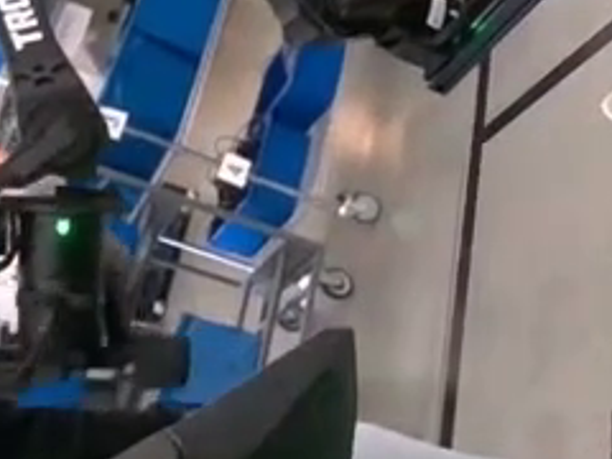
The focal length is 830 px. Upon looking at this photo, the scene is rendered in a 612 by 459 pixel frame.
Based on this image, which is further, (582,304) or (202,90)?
(202,90)

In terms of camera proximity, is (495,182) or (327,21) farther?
(495,182)

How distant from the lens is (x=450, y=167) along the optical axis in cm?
268.8

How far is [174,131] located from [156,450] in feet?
10.11

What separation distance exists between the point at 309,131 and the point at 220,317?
0.85 m

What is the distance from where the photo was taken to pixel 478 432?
199.9 cm

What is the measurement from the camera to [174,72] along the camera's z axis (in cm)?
316.5

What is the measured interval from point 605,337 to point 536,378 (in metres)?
0.25

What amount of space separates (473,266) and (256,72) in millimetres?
1677

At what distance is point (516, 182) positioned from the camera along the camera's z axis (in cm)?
222.3

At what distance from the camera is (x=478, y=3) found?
26.03 inches

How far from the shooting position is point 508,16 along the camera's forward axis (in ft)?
2.07

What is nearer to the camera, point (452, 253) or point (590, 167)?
point (590, 167)

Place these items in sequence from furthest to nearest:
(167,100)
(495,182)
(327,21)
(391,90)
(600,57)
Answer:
(391,90) → (167,100) → (495,182) → (600,57) → (327,21)

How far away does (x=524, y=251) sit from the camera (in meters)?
2.06

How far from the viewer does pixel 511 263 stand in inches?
82.48

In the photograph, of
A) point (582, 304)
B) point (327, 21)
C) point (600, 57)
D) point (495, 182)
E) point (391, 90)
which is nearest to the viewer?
point (327, 21)

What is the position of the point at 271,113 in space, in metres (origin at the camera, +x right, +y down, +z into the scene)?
(-0.127, -0.476, 3.477)

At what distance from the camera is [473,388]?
2.08m

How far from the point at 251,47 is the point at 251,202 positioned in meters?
0.78

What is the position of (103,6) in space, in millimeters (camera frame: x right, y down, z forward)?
(-793, -900, 3527)

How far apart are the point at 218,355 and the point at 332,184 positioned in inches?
36.15

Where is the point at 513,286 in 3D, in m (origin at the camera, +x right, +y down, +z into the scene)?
(0.526, 0.146, 2.043)
